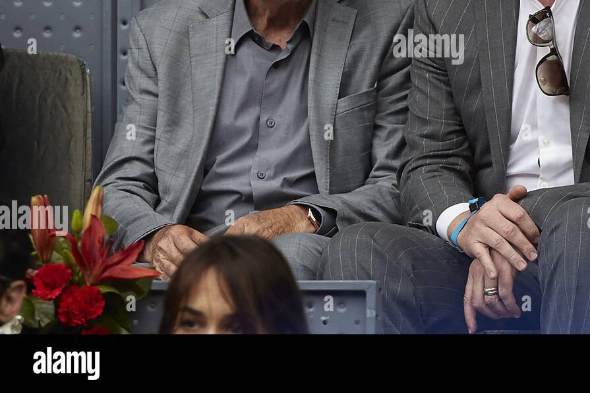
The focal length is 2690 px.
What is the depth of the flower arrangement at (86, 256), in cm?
356.6
